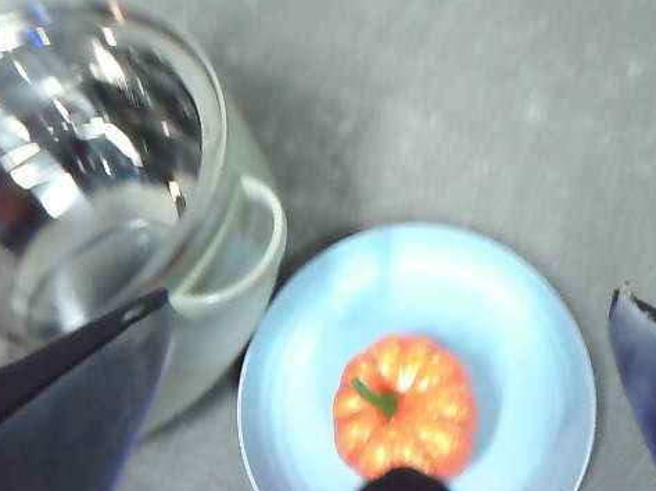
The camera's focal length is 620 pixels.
* **required jaw opening for the small orange ribbed pumpkin (cm):** 7.2
